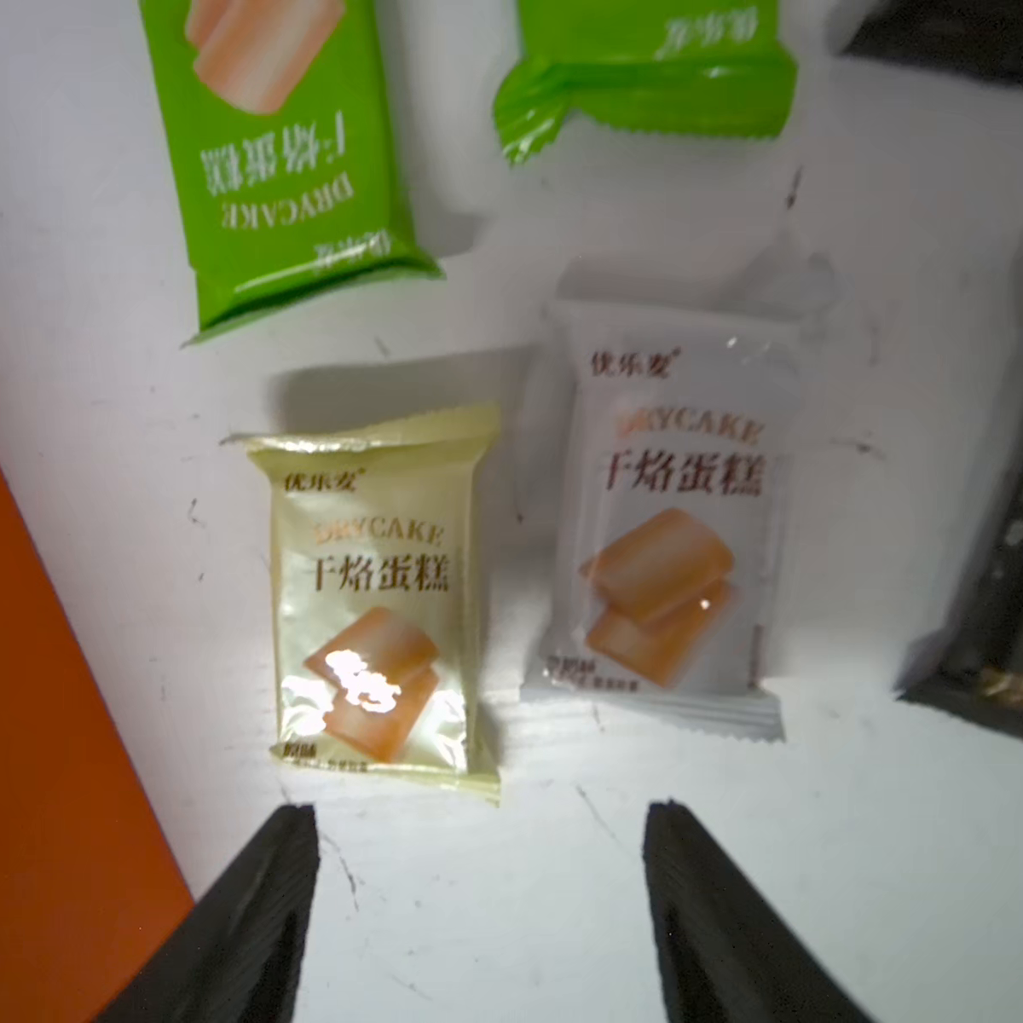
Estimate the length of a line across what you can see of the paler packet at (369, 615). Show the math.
Physical size ~ 7.1 cm
Edge pixels: (369, 772), (371, 426)
Size in pixels = sqrt((371 - 369)**2 + (772 - 426)**2) = 346 px
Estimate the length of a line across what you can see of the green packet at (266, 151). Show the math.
Physical size ~ 4.2 cm
Edge pixels: (174, 168), (390, 130)
Size in pixels = sqrt((390 - 174)**2 + (168 - 130)**2) = 219 px
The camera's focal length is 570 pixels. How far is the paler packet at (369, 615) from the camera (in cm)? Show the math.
Distance = focal length * physical size / size in pixels = 570 * 7.1 / 346 = 11.7 cm
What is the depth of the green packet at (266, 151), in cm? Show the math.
Distance = focal length * physical size / size in pixels = 570 * 4.2 / 219 = 10.9 cm
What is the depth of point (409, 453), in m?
0.116
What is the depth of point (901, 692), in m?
0.127
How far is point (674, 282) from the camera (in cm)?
11.6
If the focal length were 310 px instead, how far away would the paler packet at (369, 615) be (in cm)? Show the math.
Distance = focal length * physical size / size in pixels = 310 * 7.1 / 346 = 6.4 cm
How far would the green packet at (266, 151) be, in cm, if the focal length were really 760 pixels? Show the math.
Distance = focal length * physical size / size in pixels = 760 * 4.2 / 219 = 14.6 cm
